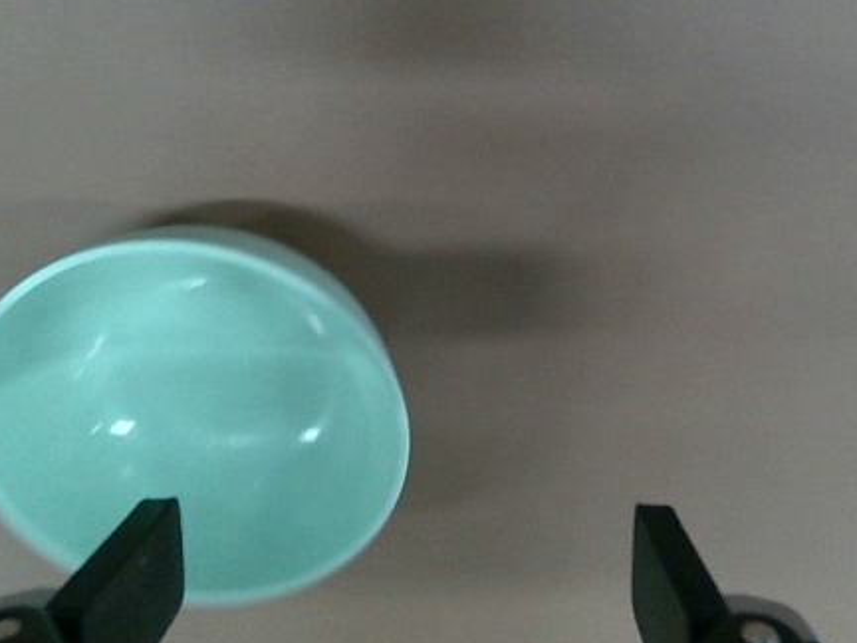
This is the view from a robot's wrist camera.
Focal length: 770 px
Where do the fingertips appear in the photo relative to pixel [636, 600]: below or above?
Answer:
above
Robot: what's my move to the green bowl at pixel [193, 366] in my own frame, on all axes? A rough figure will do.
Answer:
left: 0.09 m, up: 0.00 m, forward: 0.12 m
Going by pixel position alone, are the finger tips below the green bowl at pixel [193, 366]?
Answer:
yes
